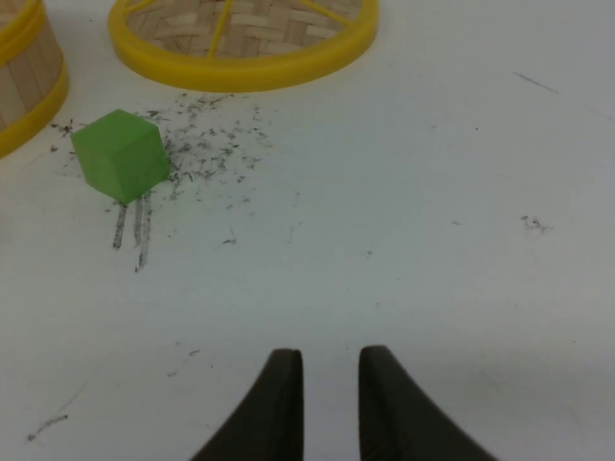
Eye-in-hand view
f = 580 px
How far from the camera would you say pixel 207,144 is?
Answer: I'd estimate 14.8 in.
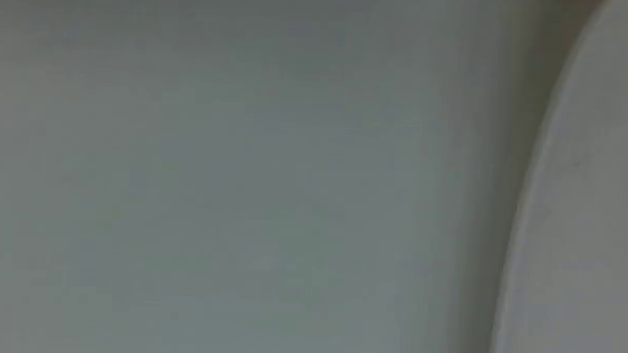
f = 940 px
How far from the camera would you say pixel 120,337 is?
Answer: I'd estimate 8.6 in.
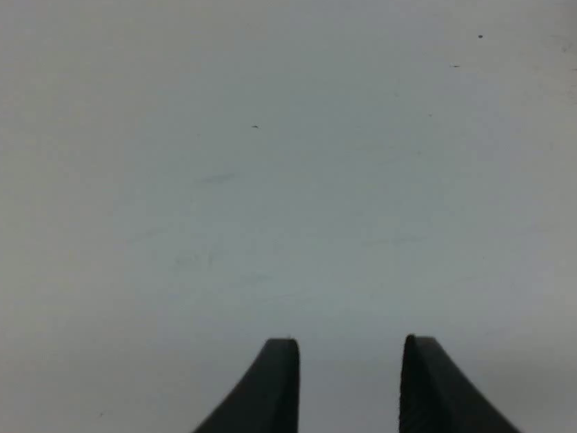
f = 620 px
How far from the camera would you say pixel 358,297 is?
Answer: I'd estimate 10.6 in.
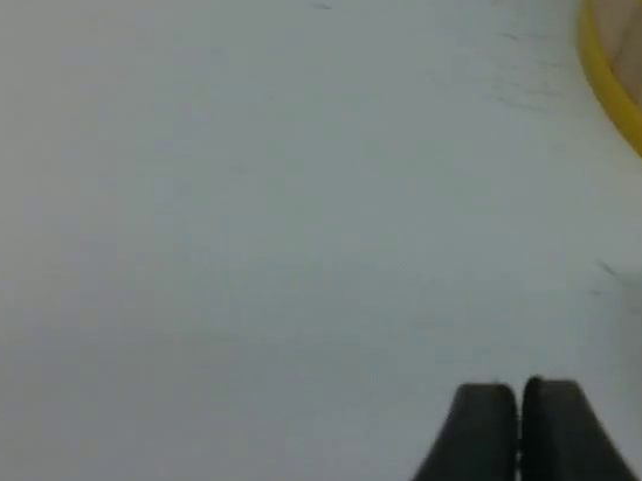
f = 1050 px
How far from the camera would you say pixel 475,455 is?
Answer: I'd estimate 3.8 in.
